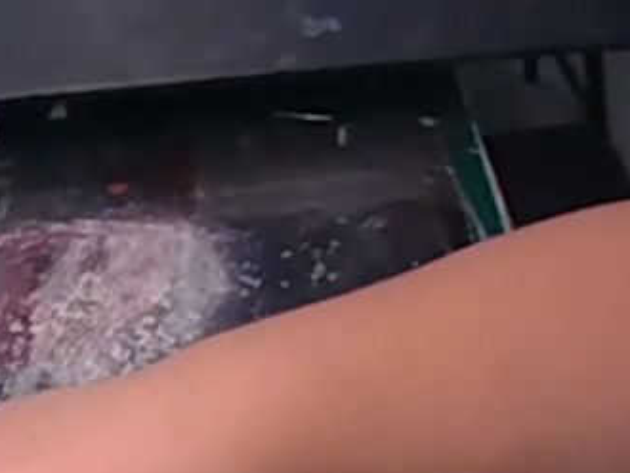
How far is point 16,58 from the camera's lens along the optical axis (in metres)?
0.464

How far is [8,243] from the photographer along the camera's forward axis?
0.438 meters

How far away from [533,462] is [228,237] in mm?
167

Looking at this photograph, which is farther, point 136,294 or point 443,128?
point 443,128

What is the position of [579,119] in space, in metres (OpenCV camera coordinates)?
(0.286, -0.127, 1.199)

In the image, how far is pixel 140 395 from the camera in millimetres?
288

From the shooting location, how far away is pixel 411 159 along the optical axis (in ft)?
1.536

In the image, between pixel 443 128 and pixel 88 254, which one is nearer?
pixel 88 254

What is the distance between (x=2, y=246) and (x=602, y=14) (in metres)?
0.272

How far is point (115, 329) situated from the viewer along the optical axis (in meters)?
0.406

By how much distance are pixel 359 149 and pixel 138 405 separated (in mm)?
215

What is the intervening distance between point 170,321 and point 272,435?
0.436 ft

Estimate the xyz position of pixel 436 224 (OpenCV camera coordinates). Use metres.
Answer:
(0.048, -0.005, 0.437)

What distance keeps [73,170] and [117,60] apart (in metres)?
0.052

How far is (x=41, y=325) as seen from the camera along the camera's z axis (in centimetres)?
40.5

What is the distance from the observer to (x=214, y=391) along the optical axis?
0.290 m

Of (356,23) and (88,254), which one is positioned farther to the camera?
(356,23)

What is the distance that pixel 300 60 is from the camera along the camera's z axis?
458 mm

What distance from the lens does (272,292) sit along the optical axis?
1.361ft

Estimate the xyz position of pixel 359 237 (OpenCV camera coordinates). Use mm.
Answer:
(18, 0, 435)

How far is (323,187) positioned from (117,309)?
0.333ft
